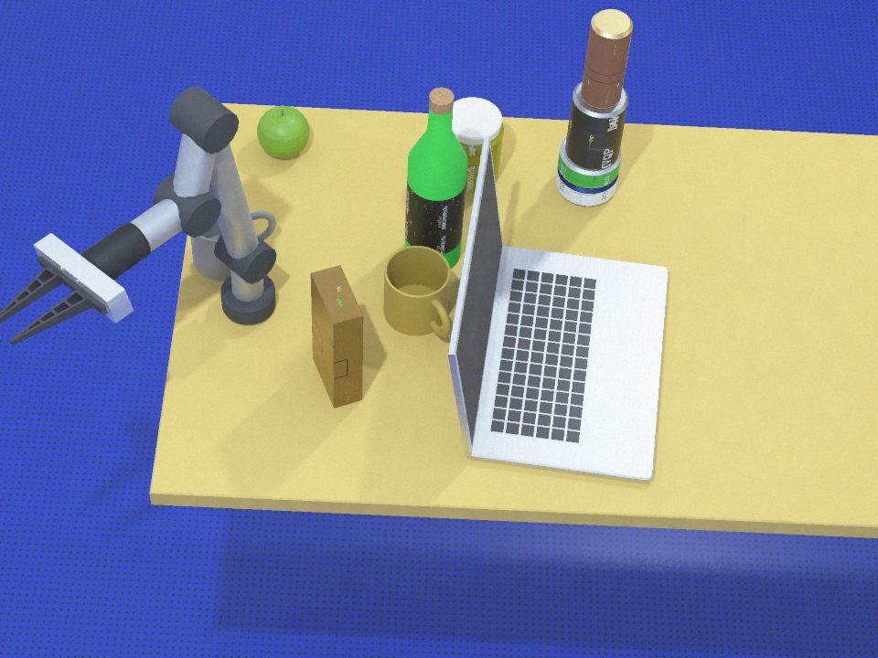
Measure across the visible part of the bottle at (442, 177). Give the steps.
Actual size ≈ 7.4 cm
Edges: (407, 176), (465, 179)
Size in pixels = √((465 − 407)² + (179 − 176)²) = 58 px
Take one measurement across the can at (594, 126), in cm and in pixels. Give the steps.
Actual size ≈ 7.3 cm
Edges: (569, 123), (623, 131)
Size in pixels = √((623 − 569)² + (131 − 123)²) = 55 px
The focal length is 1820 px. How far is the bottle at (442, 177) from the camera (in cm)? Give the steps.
Distance = focal length × actual size ÷ size in pixels = 1820 × 7.4 ÷ 58 = 232.2 cm
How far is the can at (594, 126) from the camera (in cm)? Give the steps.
Distance = focal length × actual size ÷ size in pixels = 1820 × 7.3 ÷ 55 = 241.6 cm
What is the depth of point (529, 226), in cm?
249.3
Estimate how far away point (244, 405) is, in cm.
229.7
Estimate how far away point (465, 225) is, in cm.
249.0
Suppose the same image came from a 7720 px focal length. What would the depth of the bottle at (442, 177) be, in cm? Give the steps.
Distance = focal length × actual size ÷ size in pixels = 7720 × 7.4 ÷ 58 = 985.0 cm
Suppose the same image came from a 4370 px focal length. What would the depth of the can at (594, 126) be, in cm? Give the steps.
Distance = focal length × actual size ÷ size in pixels = 4370 × 7.3 ÷ 55 = 580.0 cm
